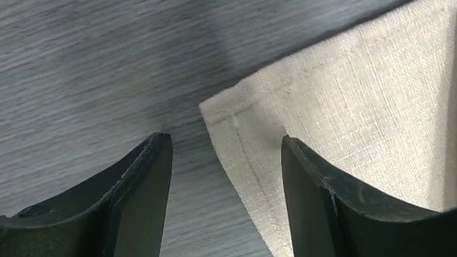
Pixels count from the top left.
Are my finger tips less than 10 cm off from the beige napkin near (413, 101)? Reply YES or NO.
YES

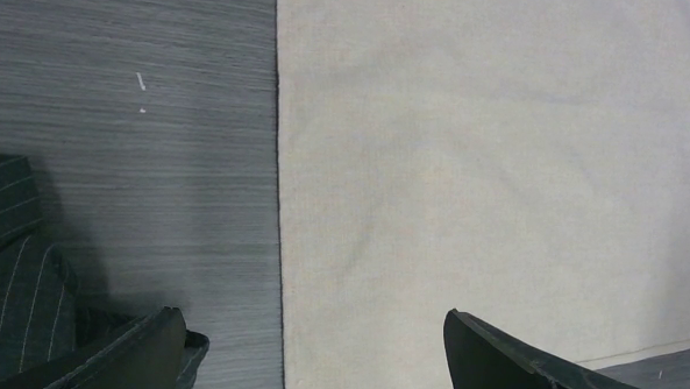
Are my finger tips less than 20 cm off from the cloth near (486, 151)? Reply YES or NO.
NO

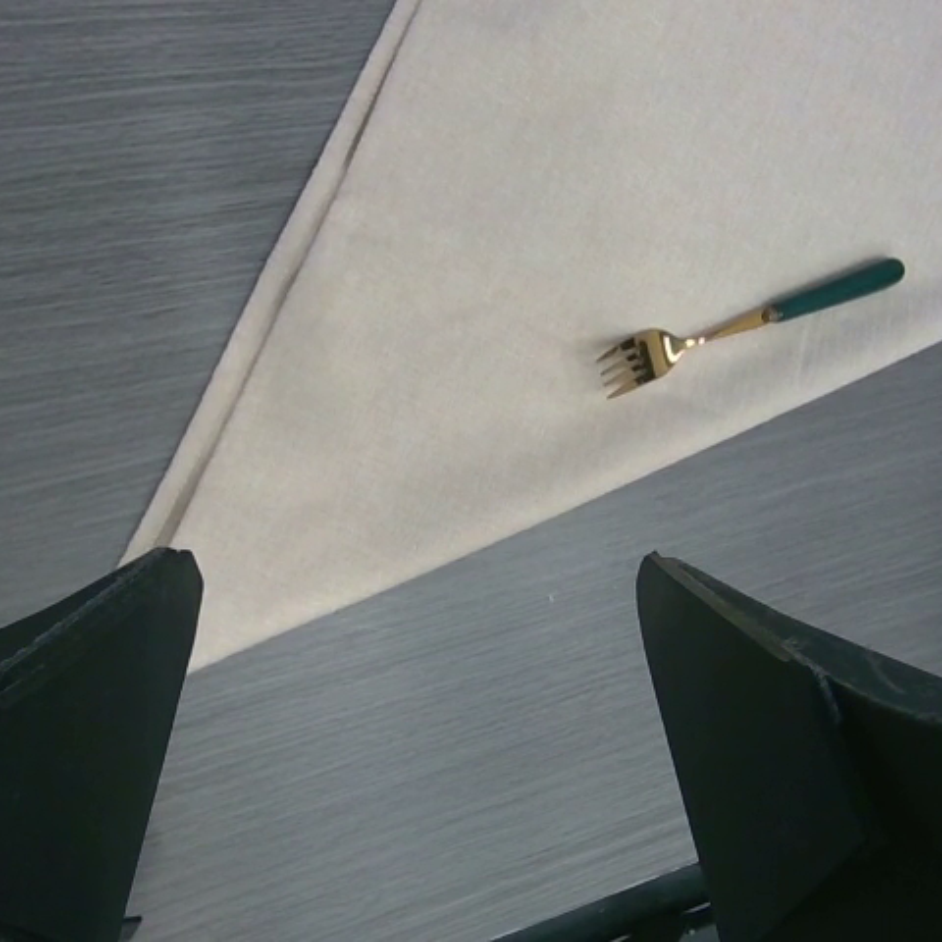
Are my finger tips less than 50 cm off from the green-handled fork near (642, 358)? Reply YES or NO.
YES

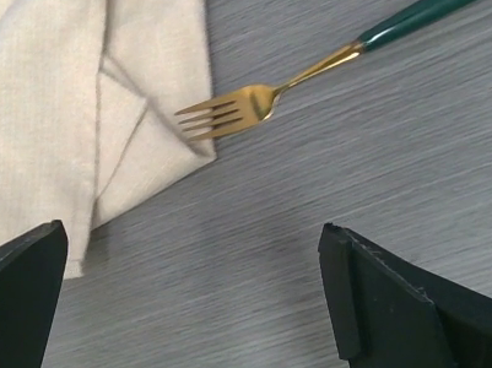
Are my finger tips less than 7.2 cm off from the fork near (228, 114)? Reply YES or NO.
NO

